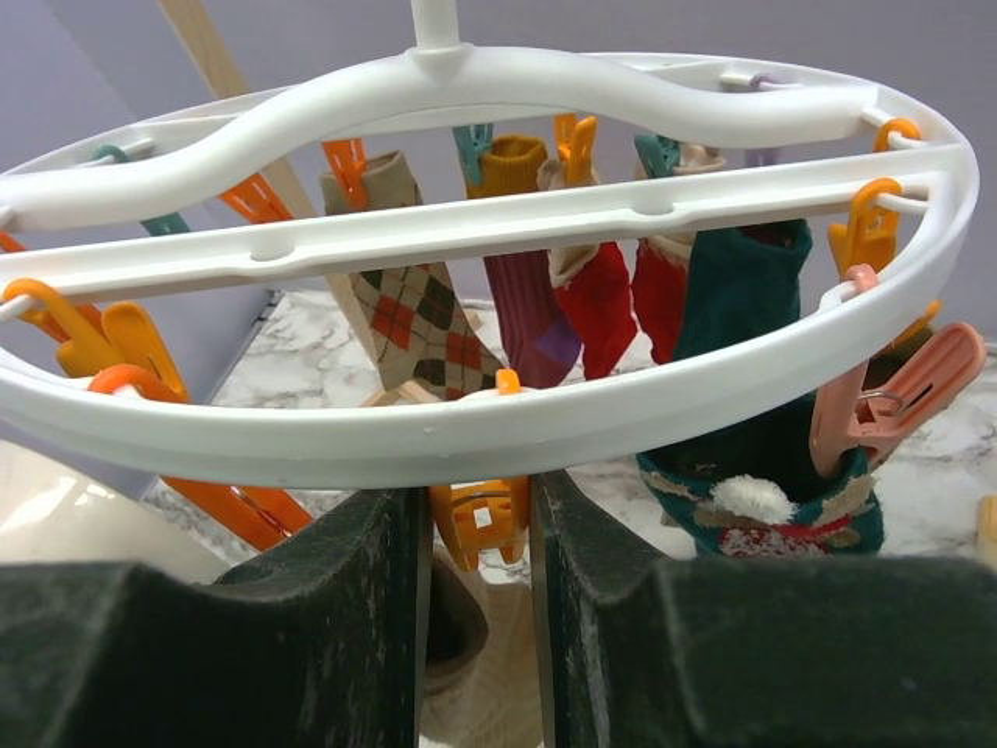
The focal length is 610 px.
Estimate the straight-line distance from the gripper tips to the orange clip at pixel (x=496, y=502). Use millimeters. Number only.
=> 16
